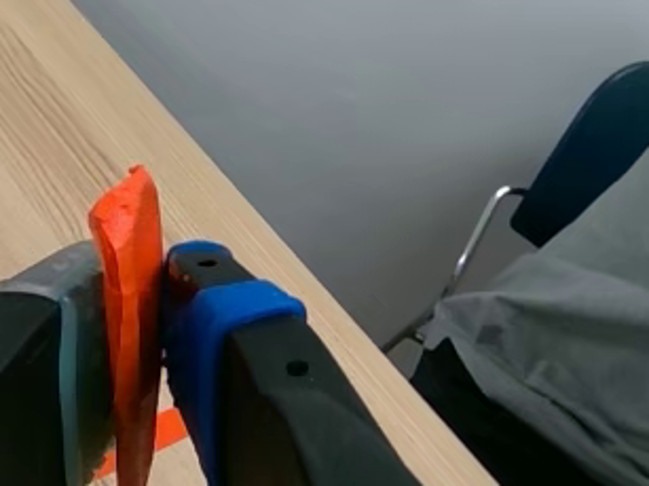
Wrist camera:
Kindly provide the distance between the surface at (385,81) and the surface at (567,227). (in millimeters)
262 mm.

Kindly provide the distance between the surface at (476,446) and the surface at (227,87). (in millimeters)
476 mm.

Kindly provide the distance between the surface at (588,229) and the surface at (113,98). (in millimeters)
432 mm.

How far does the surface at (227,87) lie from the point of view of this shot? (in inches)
37.4 in.

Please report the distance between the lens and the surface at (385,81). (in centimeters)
94.5 cm.

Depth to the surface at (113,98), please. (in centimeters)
63.4 cm.

